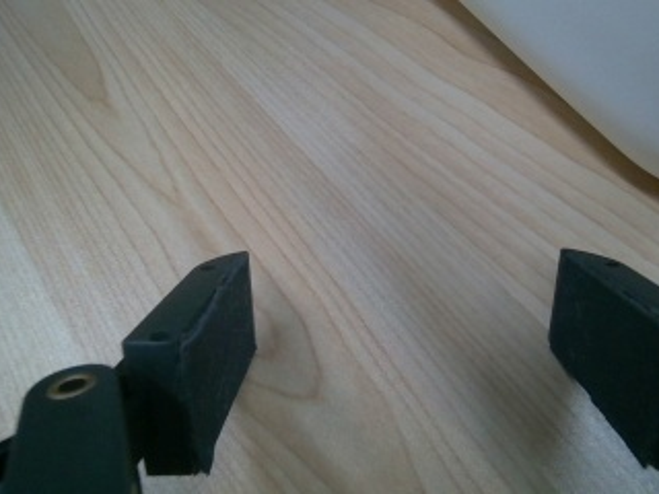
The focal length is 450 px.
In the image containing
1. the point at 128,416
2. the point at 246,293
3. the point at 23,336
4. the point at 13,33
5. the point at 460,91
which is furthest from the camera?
the point at 13,33

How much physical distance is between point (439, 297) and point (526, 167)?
0.050 m

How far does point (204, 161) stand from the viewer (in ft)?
0.440

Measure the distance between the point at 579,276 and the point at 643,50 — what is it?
0.196 feet

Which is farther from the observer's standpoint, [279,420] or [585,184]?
[585,184]

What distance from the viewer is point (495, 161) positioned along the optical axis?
0.127 meters

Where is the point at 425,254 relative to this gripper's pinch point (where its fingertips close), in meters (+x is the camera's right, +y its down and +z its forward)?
(0.007, -0.007, 0.002)

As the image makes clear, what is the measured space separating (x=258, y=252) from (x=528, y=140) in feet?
0.282

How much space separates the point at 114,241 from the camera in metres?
0.122

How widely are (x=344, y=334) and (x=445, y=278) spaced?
0.029 m

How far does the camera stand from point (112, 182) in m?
0.132

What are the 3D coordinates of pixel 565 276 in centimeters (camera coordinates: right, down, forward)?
(4.5, 0.6, 8.2)

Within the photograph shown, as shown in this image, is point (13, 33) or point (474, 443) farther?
point (13, 33)

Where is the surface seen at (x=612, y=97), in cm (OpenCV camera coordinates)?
(7.3, -3.8, 10.9)

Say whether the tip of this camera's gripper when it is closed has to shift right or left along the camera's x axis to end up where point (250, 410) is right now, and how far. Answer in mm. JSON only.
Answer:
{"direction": "left", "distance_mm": 34}

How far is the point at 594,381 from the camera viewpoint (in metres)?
0.074

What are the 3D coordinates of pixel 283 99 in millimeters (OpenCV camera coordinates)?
(-15, -47, 145)

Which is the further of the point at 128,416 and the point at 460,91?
the point at 460,91

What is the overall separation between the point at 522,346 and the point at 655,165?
0.061 meters

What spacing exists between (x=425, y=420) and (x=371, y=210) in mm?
55

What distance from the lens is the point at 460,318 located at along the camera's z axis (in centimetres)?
10.4

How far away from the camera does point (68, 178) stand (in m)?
0.134

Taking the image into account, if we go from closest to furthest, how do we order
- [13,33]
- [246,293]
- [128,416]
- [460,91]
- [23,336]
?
1. [128,416]
2. [246,293]
3. [23,336]
4. [460,91]
5. [13,33]

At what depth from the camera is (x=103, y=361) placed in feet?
0.345

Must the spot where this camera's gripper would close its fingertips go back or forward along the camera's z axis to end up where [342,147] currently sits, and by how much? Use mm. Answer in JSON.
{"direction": "forward", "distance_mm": 22}

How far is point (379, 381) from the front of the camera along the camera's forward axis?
3.87 inches

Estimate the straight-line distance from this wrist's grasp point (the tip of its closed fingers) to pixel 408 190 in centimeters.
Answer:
2.8
